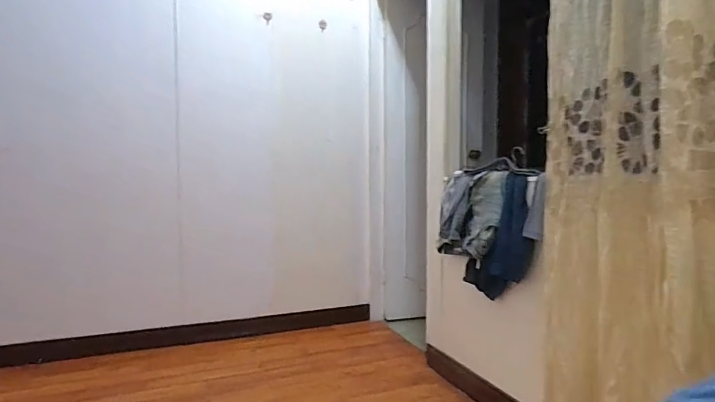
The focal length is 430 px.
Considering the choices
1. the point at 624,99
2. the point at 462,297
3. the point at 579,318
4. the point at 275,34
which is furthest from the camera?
the point at 275,34

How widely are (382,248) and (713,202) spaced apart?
5.405ft

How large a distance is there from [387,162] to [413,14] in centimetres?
79.0

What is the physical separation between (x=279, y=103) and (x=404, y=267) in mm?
1109

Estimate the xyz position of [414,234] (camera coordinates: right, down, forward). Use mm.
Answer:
(316, 186, 2344)

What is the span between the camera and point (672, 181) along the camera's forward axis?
75.3cm

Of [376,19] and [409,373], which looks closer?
[409,373]

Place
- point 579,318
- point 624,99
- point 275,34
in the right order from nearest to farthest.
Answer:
point 624,99, point 579,318, point 275,34

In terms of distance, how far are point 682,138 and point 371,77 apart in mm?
1695

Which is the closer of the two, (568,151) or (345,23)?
(568,151)

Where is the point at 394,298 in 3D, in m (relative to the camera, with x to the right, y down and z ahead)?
(0.199, 0.519, 2.272)

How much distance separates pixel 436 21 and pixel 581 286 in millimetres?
1150

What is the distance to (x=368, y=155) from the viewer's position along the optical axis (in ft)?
7.628

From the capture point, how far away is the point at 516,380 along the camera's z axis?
1272mm

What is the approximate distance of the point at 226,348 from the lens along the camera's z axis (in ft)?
6.559

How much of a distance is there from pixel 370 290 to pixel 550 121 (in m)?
1.462

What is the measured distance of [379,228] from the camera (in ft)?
7.572

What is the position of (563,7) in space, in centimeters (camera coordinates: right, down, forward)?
(52.3, -48.9, 107.9)

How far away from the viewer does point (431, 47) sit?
1702mm

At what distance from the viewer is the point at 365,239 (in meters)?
2.324

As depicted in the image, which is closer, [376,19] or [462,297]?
[462,297]

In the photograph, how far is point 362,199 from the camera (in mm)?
2325

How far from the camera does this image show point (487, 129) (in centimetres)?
244.2
